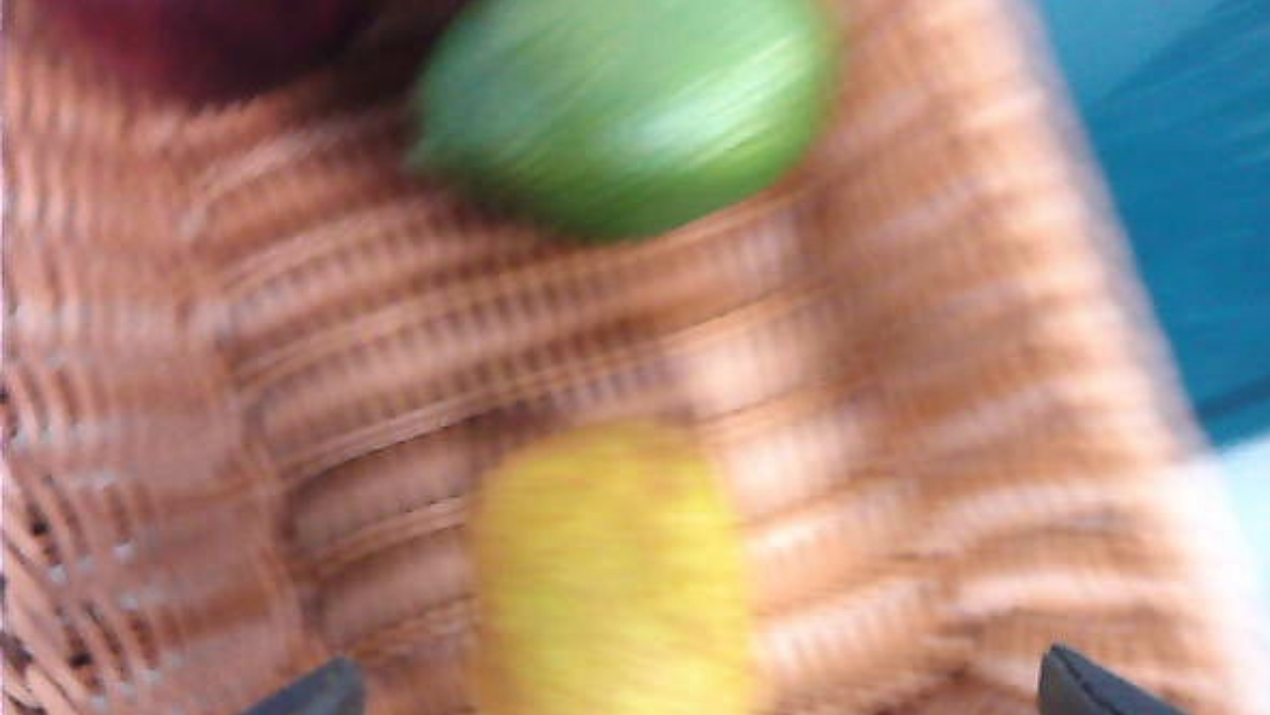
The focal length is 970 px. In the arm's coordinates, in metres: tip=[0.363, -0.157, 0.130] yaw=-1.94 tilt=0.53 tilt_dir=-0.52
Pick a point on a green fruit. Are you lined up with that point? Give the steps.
Green fruit: pixel (627, 78)
Going straight down, the gripper lands at: (686, 658)
Offset right in the picture ≈ -0.012 m
Offset up in the picture ≈ 0.105 m
Picture right, in the arm's axes = (cos(yaw), sin(yaw)) = (cos(-1.94), sin(-1.94)) = (-0.361, -0.933)
Picture up, in the arm's axes = (-sin(yaw), cos(yaw)) = (0.933, -0.361)
Move = offset right · picture right + offset up · picture up = -0.012 · (-0.361, -0.933) + 0.105 · (0.933, -0.361) = (0.102, -0.027) m
Target = tip + move = (0.363, -0.157) + (0.102, -0.027) = (0.465, -0.184) m
Length of the move = √(0.102² + (-0.027)²) = 0.106 m
Lined up (within 0.02 m)? 0.106 ≥ 0.02, so no
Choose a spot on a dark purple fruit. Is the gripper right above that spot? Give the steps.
Dark purple fruit: pixel (196, 1)
Going straight down, the gripper lands at: (686, 658)
Offset right in the picture ≈ -0.087 m
Offset up in the picture ≈ 0.114 m
Picture right, in the arm's axes = (cos(yaw), sin(yaw)) = (cos(-1.94), sin(-1.94)) = (-0.361, -0.933)
Picture up, in the arm's axes = (-sin(yaw), cos(yaw)) = (0.933, -0.361)
Move = offset right · picture right + offset up · picture up = -0.087 · (-0.361, -0.933) + 0.114 · (0.933, -0.361) = (0.138, 0.040) m
Target = tip + move = (0.363, -0.157) + (0.138, 0.040) = (0.501, -0.117) m
Length of the move = √(0.138² + 0.040²) = 0.144 m
Lined up (within 0.02 m)? 0.144 ≥ 0.02, so no
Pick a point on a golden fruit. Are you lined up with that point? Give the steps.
Golden fruit: pixel (614, 617)
Going straight down, the gripper lands at: (686, 658)
Offset right in the picture ≈ -0.013 m
Offset up in the picture ≈ 0.008 m
Picture right, in the arm's axes = (cos(yaw), sin(yaw)) = (cos(-1.94), sin(-1.94)) = (-0.361, -0.933)
Picture up, in the arm's axes = (-sin(yaw), cos(yaw)) = (0.933, -0.361)
Move = offset right · picture right + offset up · picture up = -0.013 · (-0.361, -0.933) + 0.008 · (0.933, -0.361) = (0.012, 0.009) m
Target = tip + move = (0.363, -0.157) + (0.012, 0.009) = (0.375, -0.148) m
Length of the move = √(0.012² + 0.009²) = 0.015 m
Lined up (within 0.02 m)? 0.015 < 0.02, so yes
